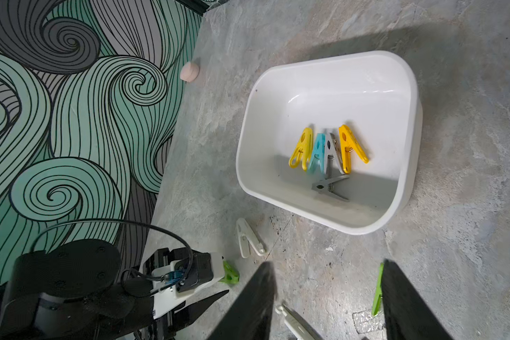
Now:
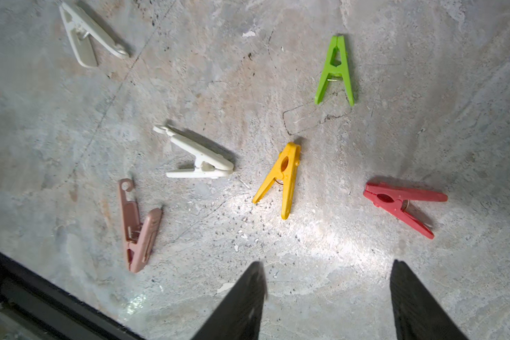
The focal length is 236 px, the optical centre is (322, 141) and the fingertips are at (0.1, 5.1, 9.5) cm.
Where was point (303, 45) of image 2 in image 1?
[363, 263]
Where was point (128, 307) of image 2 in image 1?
out of view
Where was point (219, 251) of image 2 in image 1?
out of view
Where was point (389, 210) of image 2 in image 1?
out of view
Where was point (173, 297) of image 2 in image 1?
out of view
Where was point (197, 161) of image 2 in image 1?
out of view
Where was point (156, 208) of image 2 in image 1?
out of view
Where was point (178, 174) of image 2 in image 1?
out of view
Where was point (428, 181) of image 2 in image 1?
out of view
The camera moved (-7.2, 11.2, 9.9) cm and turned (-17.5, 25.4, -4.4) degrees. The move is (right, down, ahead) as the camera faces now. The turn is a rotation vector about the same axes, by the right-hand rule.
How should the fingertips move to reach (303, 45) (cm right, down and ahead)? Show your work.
Match in image 1: (363, 263)
Lens distortion: small, but non-square pixels can throw off triangulation
Depth ≈ 18.7 cm
Right of the camera ≈ -1.5 cm
Down from the camera ≈ -7.1 cm
From the fingertips = (right, down, depth) − fingertips = (-1.5, -7.1, 18.7) − (0.1, 5.1, 9.5) = (-1.6, -12.2, 9.2) cm
Between the fingers? no
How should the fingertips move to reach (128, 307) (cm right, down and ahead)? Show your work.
Match in image 1: out of view, so can't triangulate
Depth ≈ 22.6 cm
Right of the camera ≈ -18.7 cm
Down from the camera ≈ 14.9 cm
From the fingertips = (right, down, depth) − fingertips = (-18.7, 14.9, 22.6) − (0.1, 5.1, 9.5) = (-18.8, 9.8, 13.1) cm
Between the fingers? no
